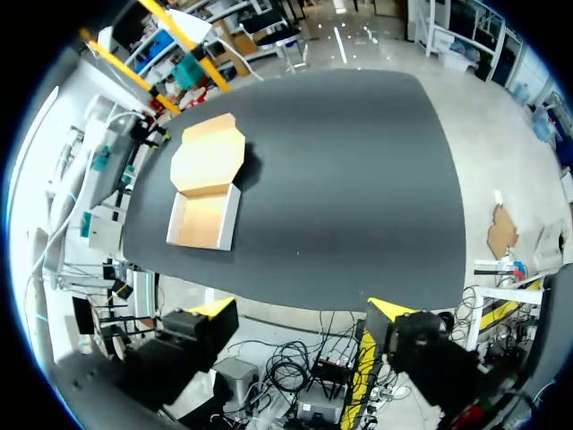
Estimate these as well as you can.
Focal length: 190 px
How distant is the box at column 204, row 190 from pixel column 244, row 105?
approx 33.0 centimetres
Which is closer to where the photo was taken from, pixel column 202, row 126 or pixel column 313, row 365?
Pixel column 202, row 126 is closer.
What distance separates pixel column 282, row 314 from the camera?
The camera is 105.9 centimetres from pixel column 282, row 314.
How far does pixel column 351, row 108 lie from the point of view of this shot?
Approximately 39.7 centimetres.
State how much farther from the camera pixel column 294, row 309 is than pixel column 153, row 129.
It's 55.4 centimetres farther away.
Report the depth value at the box at column 204, row 190.
About 41.9 centimetres.
What is the Euclidean distance between pixel column 282, row 314 and pixel column 294, row 309?
Somewhere around 8.5 centimetres.
Along the viewing direction, how far away is pixel column 244, row 105?
It's about 50.3 centimetres away.
